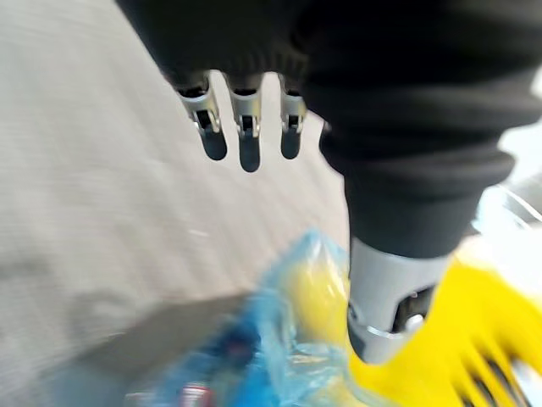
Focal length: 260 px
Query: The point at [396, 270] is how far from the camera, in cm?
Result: roughly 7.9 centimeters
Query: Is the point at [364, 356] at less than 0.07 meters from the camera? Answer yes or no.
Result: no
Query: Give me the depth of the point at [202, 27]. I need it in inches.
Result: roughly 2.6 inches
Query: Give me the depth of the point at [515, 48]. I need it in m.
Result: roughly 0.039 meters
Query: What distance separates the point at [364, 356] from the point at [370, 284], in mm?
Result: roughly 49 millimeters
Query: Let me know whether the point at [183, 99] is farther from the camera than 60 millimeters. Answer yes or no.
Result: yes
